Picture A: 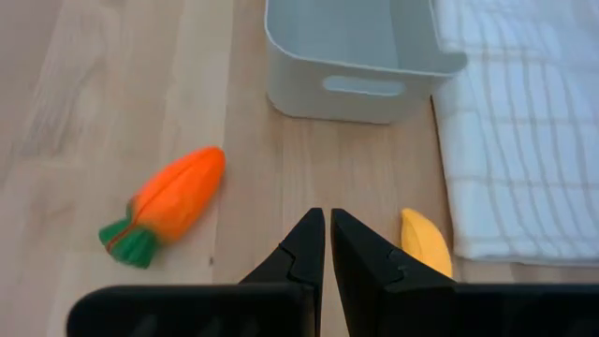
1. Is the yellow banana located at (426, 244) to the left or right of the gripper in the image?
right
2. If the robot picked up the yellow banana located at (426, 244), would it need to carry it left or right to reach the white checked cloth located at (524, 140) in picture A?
right
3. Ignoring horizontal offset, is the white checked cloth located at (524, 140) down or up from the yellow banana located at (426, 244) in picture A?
up
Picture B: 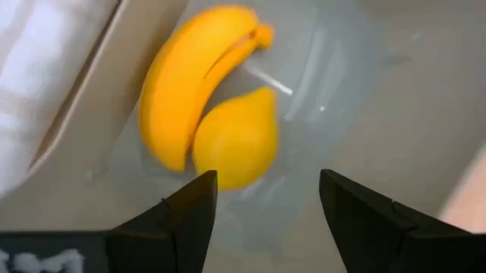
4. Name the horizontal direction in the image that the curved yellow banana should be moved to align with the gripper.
right
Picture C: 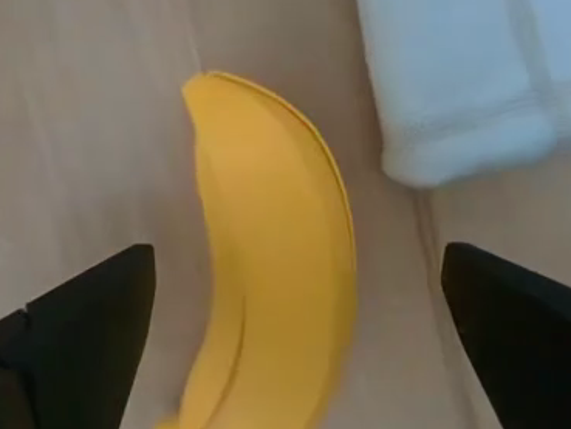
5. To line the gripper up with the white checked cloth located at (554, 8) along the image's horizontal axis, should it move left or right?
right
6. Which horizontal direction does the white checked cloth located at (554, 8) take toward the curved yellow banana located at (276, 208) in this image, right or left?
left
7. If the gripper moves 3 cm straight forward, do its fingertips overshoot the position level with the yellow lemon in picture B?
yes
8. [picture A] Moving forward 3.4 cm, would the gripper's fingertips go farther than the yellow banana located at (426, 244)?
no
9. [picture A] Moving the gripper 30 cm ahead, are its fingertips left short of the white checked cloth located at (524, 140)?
no
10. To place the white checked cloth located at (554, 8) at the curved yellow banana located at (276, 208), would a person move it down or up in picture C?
down
